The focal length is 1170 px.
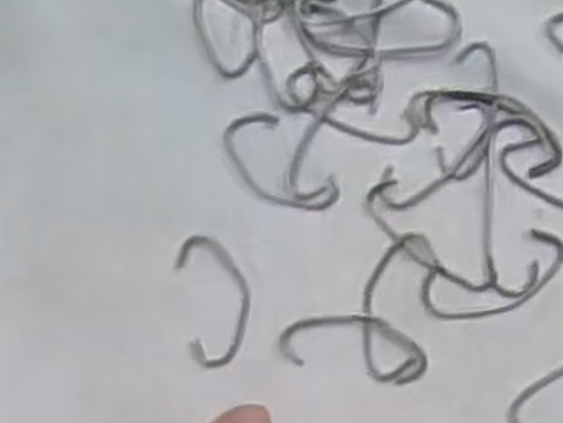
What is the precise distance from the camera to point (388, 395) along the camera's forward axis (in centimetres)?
29.8

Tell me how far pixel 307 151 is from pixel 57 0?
0.272 ft

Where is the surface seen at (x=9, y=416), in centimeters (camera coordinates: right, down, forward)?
(-7.2, 5.4, 31.2)

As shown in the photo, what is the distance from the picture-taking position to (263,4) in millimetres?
320

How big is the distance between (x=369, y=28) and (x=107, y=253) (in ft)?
0.304

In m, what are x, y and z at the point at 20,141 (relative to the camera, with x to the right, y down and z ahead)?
(-0.071, -0.019, 0.327)

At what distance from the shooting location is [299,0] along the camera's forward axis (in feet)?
1.045

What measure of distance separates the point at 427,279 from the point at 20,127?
4.70 inches

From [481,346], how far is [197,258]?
3.11 inches

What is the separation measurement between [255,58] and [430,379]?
0.098 m

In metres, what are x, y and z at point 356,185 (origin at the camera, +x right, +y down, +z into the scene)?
(0.020, -0.007, 0.309)

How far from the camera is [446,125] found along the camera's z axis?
12.16 inches

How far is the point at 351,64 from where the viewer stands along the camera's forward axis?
314 millimetres

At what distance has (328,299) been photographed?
0.305 metres

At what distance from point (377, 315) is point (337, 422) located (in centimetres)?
3.0

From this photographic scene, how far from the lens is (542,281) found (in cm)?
29.8

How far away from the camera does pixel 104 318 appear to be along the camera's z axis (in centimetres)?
31.5

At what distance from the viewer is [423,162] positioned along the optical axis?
0.308 m
